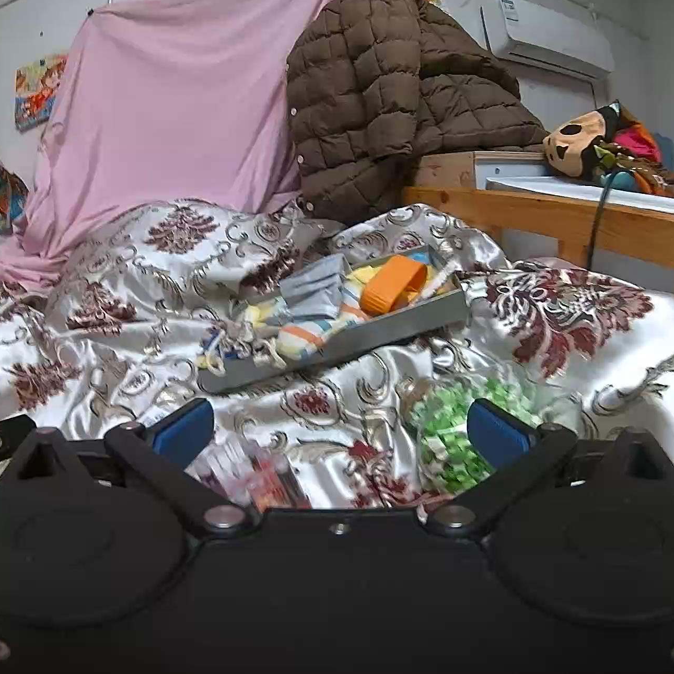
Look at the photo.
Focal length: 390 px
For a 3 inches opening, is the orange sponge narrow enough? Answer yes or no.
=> Yes.
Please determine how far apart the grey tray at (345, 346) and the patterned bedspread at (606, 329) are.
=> In the real scene, the grey tray and the patterned bedspread are separated by 11.5 inches, point to point.
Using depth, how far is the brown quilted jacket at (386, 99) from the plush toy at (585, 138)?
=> The Euclidean distance from the brown quilted jacket to the plush toy measures 17.1 inches.
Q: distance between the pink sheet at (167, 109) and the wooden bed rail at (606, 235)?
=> A straight line from the pink sheet to the wooden bed rail would be 49.9 inches long.
